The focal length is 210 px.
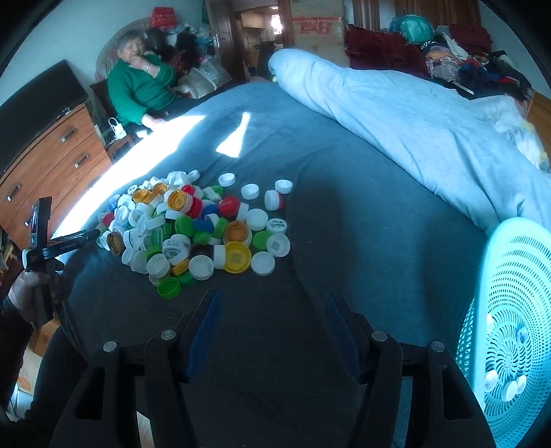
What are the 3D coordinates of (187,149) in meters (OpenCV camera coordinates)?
(-0.230, -0.246, 0.518)

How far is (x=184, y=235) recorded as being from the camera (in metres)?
0.26

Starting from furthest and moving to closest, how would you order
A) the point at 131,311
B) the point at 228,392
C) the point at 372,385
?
the point at 131,311 → the point at 228,392 → the point at 372,385

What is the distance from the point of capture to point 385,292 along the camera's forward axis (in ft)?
0.75

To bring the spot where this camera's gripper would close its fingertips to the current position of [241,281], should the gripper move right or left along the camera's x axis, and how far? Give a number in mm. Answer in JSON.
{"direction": "left", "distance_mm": 37}

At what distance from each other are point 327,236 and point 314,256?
4.0 cm

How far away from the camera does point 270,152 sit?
457 mm

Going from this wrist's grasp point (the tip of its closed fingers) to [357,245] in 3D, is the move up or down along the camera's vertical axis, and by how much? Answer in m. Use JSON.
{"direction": "up", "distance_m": 0.026}

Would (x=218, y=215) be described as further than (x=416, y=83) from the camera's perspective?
No

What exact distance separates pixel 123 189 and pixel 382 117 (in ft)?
2.38

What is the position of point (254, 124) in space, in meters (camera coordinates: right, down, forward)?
(-0.049, -0.345, 0.579)

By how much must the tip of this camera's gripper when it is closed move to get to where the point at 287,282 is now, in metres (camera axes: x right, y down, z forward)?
(0.018, 0.016, 0.121)

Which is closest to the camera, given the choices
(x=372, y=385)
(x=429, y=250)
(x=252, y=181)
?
(x=372, y=385)

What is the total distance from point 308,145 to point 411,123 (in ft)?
1.06

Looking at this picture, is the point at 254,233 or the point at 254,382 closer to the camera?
the point at 254,382

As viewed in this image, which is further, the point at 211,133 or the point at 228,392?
the point at 211,133

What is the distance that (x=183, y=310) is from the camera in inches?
8.82

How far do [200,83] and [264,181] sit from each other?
1580mm

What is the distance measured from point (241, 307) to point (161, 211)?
7.03 inches

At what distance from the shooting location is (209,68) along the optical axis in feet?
4.58

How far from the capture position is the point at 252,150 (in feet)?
1.55

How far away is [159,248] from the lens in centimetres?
25.0

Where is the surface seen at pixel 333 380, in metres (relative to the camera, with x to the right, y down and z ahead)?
(0.064, 0.143, 0.172)

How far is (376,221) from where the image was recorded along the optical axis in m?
0.31

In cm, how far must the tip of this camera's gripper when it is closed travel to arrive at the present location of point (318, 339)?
11.3

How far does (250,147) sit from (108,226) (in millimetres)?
367

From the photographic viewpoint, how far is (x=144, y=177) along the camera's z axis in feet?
1.49
